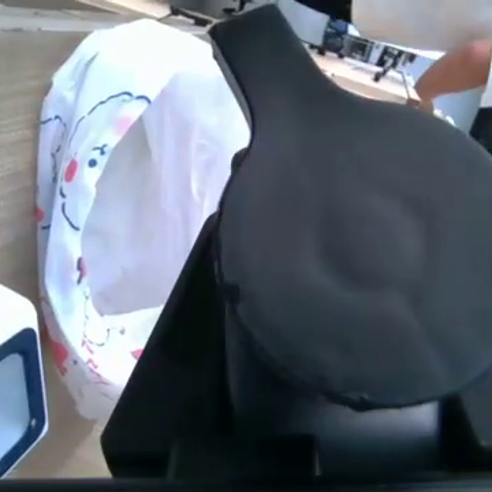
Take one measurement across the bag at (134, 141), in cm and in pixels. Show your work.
Real size ≈ 24.4 cm
Edge pixels: (45, 321), (188, 34)
Apparent size = √((188 − 45)² + (321 − 34)²) = 321 px
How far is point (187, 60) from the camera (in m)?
0.290
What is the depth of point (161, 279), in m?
0.518
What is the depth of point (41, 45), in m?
0.269
